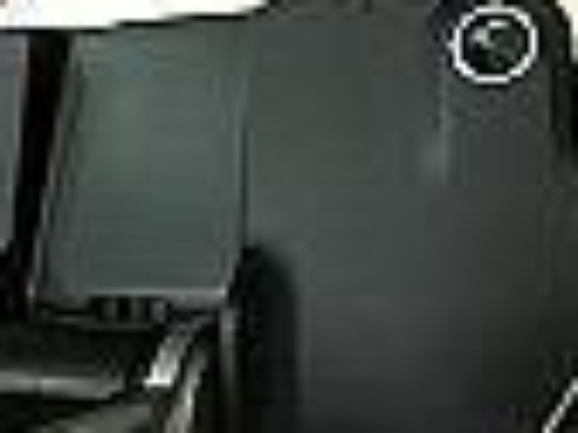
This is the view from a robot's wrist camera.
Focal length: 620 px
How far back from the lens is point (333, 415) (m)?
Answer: 0.394
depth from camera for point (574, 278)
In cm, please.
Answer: 38.5
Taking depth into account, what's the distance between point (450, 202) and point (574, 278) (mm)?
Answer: 87
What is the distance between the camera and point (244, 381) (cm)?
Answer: 39.6
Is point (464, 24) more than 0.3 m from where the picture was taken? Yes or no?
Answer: yes
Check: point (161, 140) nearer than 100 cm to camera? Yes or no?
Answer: yes
